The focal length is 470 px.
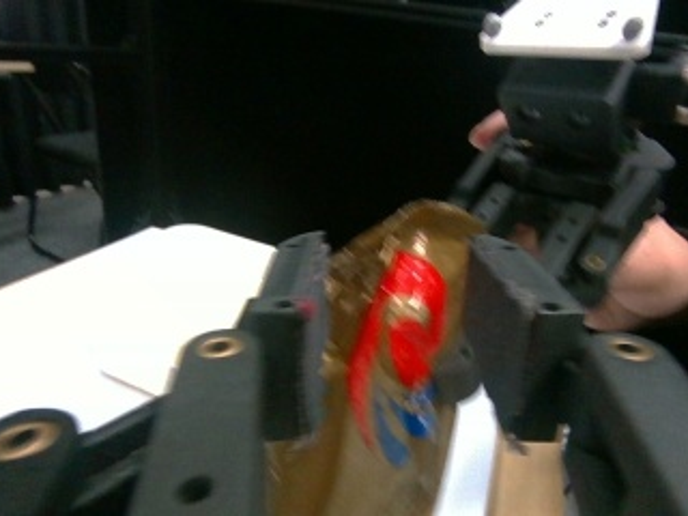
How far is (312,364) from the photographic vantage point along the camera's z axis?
0.286 ft

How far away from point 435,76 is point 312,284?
919 mm

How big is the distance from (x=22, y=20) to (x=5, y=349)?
2.23 m

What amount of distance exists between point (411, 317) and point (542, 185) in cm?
9.5

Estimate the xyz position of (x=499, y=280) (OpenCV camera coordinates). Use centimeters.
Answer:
(2.9, 0.4, 8.6)

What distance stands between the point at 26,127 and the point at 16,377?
7.261ft

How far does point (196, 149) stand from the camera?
4.230 ft

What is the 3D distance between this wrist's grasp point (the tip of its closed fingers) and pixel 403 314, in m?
0.04

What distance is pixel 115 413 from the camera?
35.5 cm

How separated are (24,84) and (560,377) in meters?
2.60

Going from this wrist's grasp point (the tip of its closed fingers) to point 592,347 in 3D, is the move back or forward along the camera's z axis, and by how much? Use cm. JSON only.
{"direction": "back", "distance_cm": 4.4}

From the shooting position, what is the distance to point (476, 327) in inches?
3.84

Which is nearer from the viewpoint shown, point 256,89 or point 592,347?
point 592,347

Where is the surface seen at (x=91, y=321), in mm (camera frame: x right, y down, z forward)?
(-245, 62, 456)

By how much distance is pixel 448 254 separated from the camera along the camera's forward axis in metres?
0.17

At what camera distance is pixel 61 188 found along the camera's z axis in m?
2.35

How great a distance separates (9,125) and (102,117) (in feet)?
3.33

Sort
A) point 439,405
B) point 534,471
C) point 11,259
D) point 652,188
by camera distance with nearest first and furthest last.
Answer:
point 439,405, point 652,188, point 534,471, point 11,259

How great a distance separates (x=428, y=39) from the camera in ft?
2.96

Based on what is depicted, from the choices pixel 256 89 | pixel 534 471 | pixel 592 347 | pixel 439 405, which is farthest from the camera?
pixel 256 89

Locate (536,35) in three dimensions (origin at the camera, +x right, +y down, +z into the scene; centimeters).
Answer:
(7.4, -8.5, 17.6)

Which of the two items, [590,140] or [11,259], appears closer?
[590,140]

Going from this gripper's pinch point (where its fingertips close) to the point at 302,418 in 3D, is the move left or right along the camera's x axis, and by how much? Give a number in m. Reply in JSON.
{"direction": "left", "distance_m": 0.019}

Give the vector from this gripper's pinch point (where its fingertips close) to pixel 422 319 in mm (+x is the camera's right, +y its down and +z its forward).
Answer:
(14, 12, 37)

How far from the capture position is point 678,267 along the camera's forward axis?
0.798 feet

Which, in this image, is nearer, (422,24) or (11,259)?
(422,24)

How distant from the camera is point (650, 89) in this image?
176mm
